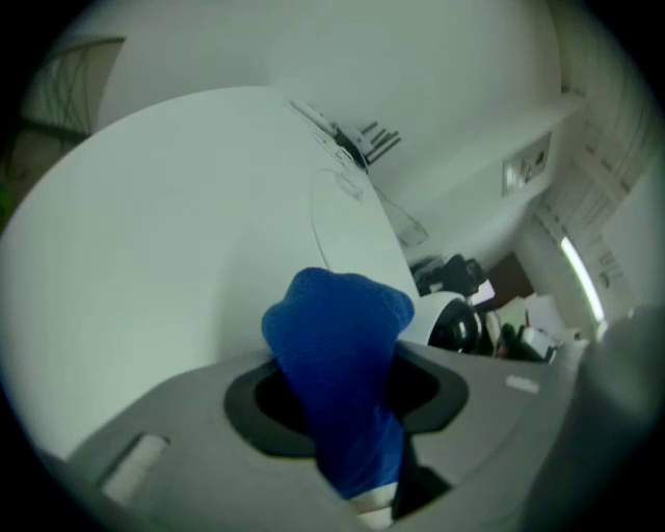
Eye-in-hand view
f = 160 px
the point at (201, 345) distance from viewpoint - 66 millimeters
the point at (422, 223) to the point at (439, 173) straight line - 392 millimeters
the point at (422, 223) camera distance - 1103 millimeters
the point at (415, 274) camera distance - 1848 millimeters
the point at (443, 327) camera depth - 101 millimeters
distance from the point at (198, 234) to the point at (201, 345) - 76 millimeters
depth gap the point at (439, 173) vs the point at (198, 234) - 773 millimeters
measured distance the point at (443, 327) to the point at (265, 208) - 196 millimeters
